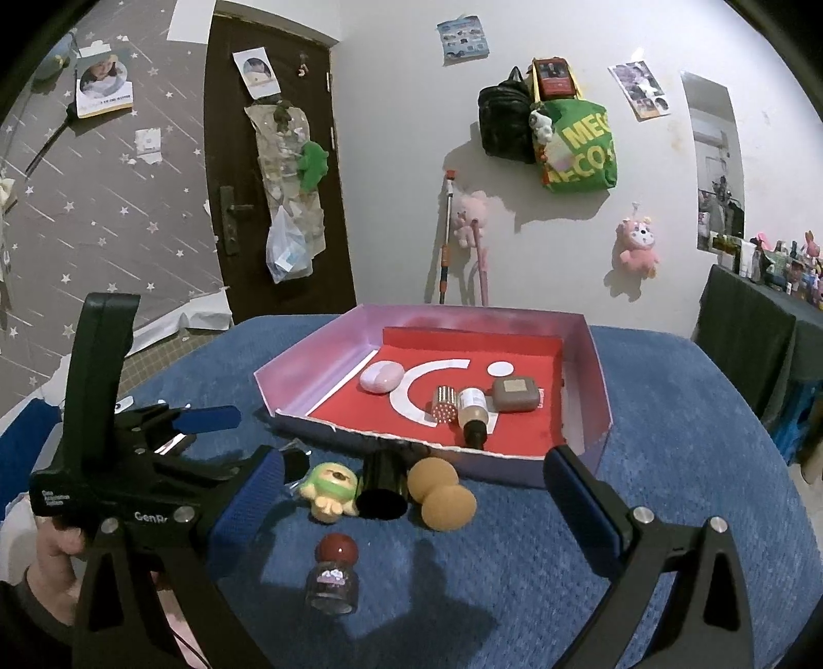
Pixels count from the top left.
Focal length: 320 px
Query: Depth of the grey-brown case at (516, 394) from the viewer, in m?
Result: 0.300 meters
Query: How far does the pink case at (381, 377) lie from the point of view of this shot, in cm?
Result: 35.5 centimeters
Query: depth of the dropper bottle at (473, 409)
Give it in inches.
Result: 10.8 inches
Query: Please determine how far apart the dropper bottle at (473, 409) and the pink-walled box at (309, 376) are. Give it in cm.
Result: 20.6 centimeters
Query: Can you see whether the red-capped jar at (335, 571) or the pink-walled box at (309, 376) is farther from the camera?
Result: The pink-walled box
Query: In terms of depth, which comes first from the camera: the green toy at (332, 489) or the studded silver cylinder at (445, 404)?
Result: The green toy
